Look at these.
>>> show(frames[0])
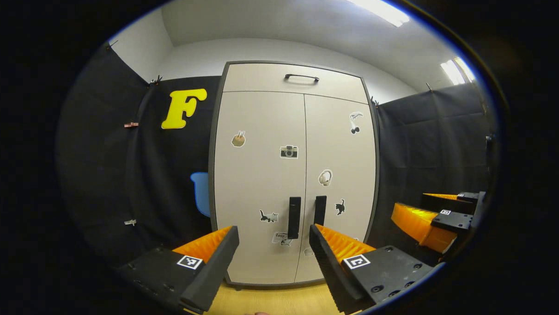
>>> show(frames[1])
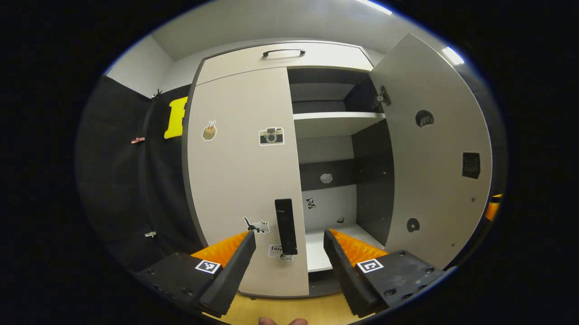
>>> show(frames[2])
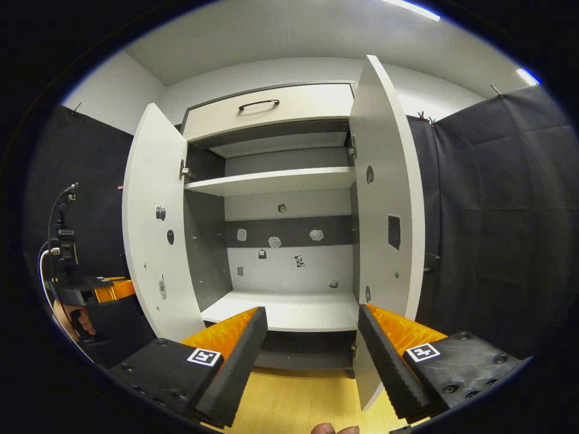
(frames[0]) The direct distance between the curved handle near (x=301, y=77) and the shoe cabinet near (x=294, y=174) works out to 37 centimetres.
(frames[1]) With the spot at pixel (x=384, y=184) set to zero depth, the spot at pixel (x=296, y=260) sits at -7 centimetres.
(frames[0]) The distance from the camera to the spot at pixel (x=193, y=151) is 75 centimetres.
